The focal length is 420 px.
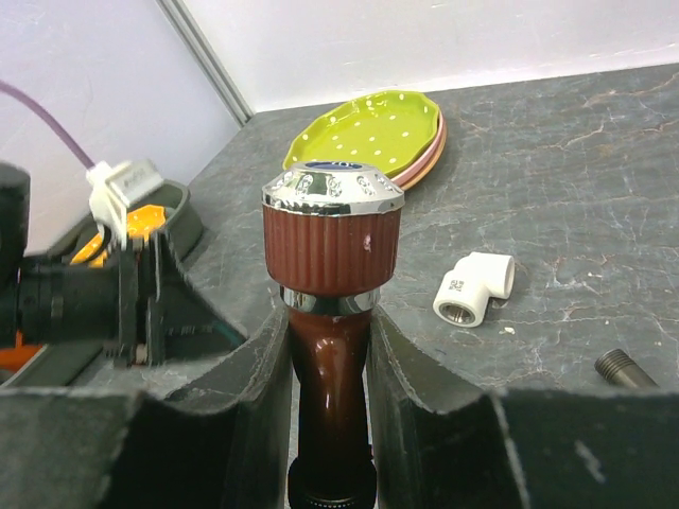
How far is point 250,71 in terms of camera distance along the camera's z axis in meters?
0.788

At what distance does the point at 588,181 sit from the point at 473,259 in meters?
0.145

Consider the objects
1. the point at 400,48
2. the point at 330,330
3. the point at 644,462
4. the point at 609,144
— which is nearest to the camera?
the point at 644,462

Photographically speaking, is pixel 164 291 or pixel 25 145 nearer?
pixel 164 291

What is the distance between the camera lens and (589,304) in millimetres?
295

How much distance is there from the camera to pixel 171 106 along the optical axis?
78.0cm

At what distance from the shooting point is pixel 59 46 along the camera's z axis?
632 millimetres

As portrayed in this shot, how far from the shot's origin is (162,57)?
0.752 meters

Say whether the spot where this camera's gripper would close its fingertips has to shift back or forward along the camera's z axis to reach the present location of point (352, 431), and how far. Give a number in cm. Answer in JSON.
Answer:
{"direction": "back", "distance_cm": 3.5}

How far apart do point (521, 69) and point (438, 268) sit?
0.329 m

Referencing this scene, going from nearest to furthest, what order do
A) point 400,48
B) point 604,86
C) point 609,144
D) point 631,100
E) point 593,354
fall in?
point 593,354, point 609,144, point 631,100, point 604,86, point 400,48

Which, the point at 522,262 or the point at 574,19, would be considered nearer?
the point at 522,262

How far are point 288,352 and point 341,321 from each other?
0.016 metres

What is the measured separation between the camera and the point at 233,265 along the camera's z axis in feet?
1.684

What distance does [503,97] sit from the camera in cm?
51.0

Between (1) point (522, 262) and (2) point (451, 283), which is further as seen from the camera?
(1) point (522, 262)

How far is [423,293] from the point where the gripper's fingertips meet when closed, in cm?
22.8

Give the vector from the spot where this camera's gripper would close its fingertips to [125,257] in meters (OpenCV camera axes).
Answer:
(-0.147, -0.020, 0.142)

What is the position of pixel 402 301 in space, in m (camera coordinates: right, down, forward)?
(0.058, 0.041, 0.367)

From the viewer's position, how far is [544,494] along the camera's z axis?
0.029 m

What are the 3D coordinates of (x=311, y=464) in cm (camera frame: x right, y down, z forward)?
(-0.7, 5.8, 11.4)

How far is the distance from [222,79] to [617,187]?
729 millimetres

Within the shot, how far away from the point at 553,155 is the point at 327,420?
15.48 inches

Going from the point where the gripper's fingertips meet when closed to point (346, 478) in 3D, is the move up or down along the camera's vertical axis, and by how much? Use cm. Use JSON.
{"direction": "down", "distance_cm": 4.0}

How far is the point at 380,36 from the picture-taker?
59.8cm

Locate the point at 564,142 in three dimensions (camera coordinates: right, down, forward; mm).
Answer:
(228, -113, 413)
